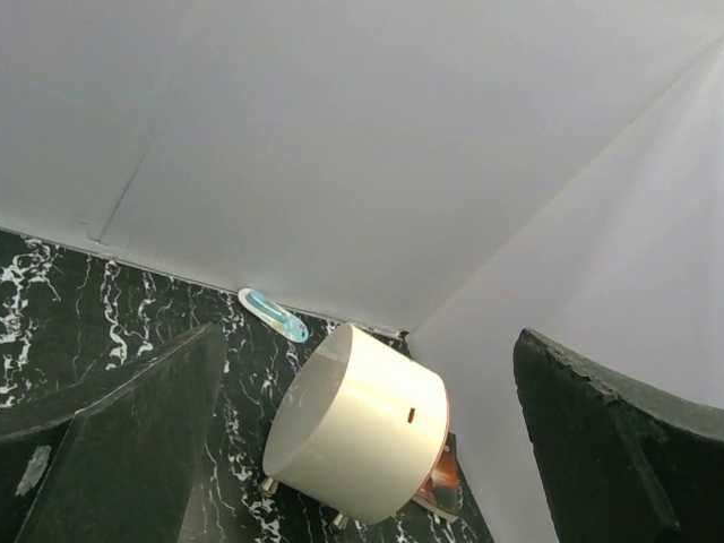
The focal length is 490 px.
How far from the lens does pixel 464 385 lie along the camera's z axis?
114.3 centimetres

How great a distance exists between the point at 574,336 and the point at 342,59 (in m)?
0.684

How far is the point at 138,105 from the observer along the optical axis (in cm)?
72.8

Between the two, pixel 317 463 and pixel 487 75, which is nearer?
pixel 317 463

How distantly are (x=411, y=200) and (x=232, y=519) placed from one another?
66.2 centimetres

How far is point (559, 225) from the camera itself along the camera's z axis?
42.22 inches

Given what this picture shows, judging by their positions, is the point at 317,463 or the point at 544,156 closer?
the point at 317,463

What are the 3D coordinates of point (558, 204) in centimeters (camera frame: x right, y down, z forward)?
(44.4, -15.2, 109.2)

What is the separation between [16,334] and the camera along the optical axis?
65.1cm

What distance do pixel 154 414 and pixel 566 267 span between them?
41.07 inches

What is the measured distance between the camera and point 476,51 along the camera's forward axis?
0.825 meters

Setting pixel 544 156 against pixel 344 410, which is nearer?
pixel 344 410

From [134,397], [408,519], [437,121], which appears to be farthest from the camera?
[437,121]

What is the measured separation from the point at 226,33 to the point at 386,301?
2.309ft

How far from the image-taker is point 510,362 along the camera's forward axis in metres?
1.071

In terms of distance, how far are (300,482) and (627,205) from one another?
80.4cm

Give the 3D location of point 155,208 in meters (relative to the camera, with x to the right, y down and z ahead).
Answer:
(-0.354, -0.108, 0.847)

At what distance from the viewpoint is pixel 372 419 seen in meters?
0.617

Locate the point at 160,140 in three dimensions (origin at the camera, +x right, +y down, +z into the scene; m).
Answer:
(-0.316, -0.205, 0.773)

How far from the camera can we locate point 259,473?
72.8 centimetres

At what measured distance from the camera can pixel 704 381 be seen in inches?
30.44

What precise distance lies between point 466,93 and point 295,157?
1.077ft

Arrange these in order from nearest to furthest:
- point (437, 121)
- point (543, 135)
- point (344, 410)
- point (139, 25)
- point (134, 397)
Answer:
point (134, 397), point (344, 410), point (139, 25), point (437, 121), point (543, 135)
